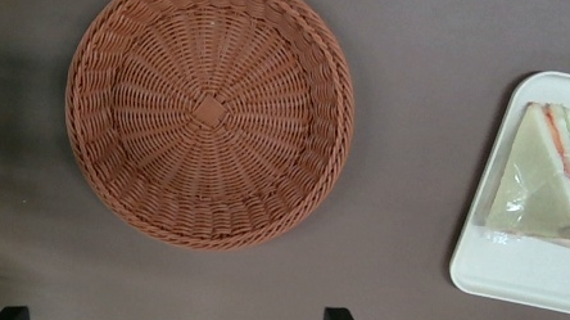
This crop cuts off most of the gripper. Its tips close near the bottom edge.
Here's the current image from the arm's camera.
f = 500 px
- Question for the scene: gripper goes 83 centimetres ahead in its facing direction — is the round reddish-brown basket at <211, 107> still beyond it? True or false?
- False.
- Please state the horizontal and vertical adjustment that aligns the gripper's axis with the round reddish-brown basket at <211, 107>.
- 0.7 centimetres right; 4.1 centimetres up.
